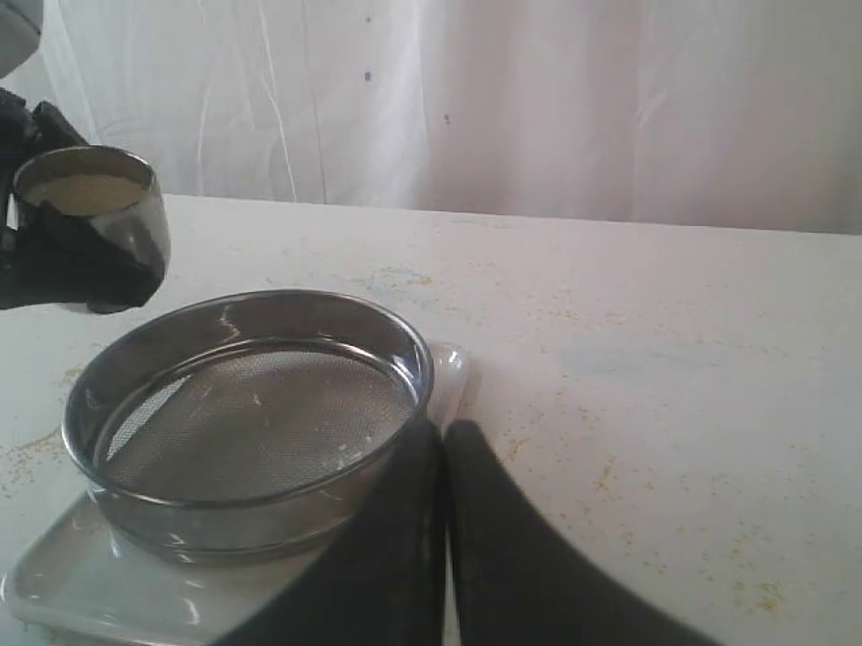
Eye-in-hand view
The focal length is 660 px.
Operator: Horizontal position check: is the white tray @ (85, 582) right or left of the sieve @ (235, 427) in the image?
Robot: Left.
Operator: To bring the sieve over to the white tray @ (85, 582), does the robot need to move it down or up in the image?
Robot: Down.
